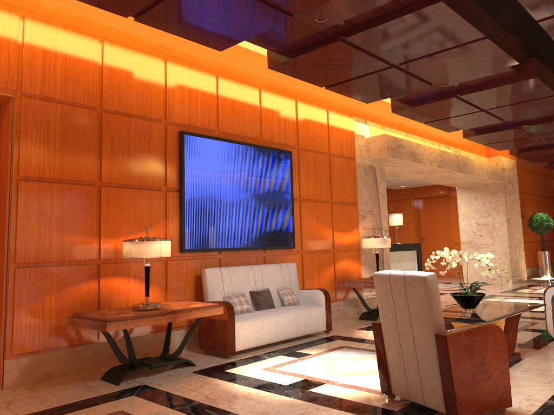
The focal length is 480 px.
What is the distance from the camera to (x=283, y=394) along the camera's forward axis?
149 inches

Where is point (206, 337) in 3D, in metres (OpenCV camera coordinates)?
(-0.78, 1.66, 5.31)

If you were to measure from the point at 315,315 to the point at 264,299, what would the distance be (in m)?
0.71

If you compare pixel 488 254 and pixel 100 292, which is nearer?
pixel 488 254

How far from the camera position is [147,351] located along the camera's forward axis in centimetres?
522

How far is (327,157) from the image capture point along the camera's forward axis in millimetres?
7928

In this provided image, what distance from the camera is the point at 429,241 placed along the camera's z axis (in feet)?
53.5

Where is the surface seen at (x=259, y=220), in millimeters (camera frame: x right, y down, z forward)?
(-233, 436, 6555)

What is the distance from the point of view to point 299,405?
3.52m

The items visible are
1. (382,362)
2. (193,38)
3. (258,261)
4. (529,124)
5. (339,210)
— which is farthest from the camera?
(529,124)

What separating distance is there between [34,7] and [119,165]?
1.73 metres

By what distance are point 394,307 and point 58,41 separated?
4.07 metres

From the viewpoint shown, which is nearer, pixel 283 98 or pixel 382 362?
pixel 382 362

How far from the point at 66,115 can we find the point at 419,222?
13.8 metres

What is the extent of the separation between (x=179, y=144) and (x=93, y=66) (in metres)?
1.28

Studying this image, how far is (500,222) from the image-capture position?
13.2 meters

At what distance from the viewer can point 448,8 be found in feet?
14.4

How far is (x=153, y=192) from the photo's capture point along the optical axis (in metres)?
5.44

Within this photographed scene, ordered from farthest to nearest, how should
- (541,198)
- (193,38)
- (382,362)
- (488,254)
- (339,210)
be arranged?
(541,198) → (339,210) → (193,38) → (488,254) → (382,362)

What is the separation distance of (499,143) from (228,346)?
26.8 feet

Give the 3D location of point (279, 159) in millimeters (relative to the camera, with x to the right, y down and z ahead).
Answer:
(35, -426, 6975)

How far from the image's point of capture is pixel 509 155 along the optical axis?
543 inches

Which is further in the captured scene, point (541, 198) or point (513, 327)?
point (541, 198)
